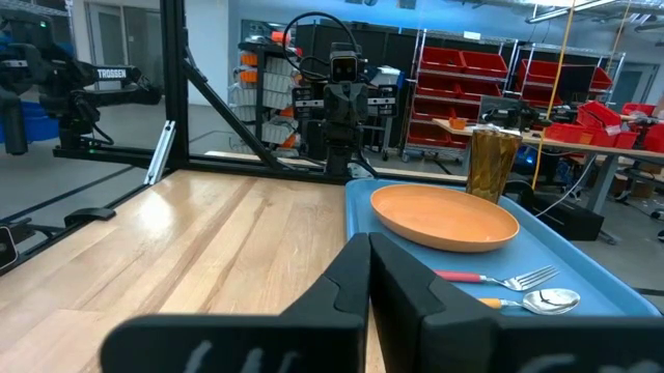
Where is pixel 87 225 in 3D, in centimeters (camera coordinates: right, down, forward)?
(-34.7, 5.3, 47.1)

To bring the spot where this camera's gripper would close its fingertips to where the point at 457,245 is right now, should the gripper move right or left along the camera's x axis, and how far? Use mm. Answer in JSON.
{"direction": "right", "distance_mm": 165}

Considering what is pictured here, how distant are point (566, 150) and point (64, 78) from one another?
2.800 meters

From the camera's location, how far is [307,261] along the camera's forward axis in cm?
44.4

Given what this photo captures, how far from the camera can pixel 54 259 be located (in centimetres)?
39.0

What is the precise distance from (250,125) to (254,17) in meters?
2.534

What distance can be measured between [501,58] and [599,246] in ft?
7.474

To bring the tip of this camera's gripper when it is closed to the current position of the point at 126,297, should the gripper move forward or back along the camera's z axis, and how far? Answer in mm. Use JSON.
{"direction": "forward", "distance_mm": 234}

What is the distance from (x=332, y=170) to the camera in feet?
2.489

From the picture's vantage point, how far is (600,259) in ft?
7.732

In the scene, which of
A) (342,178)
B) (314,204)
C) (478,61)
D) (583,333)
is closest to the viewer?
(583,333)

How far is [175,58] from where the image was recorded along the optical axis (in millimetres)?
669

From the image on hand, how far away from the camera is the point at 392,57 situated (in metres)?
4.070

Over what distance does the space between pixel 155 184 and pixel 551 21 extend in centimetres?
553.5

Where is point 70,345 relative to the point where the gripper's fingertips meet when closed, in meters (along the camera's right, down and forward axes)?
(-0.233, 0.114, 0.172)

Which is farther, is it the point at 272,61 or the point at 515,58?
the point at 515,58

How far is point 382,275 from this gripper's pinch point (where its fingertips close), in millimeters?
27

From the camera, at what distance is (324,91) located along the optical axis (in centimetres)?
55.6

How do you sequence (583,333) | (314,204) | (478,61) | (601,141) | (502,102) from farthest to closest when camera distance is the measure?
1. (478,61)
2. (502,102)
3. (601,141)
4. (314,204)
5. (583,333)

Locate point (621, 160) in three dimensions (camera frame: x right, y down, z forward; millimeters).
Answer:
(2903, -282, 3349)

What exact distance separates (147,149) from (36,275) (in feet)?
1.584

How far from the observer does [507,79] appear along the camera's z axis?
3890 millimetres

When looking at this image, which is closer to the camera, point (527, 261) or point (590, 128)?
point (527, 261)

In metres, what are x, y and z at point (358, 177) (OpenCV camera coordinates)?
(0.057, -0.023, 0.758)

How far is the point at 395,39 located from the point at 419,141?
1253mm

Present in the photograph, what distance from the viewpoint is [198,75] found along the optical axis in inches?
26.96
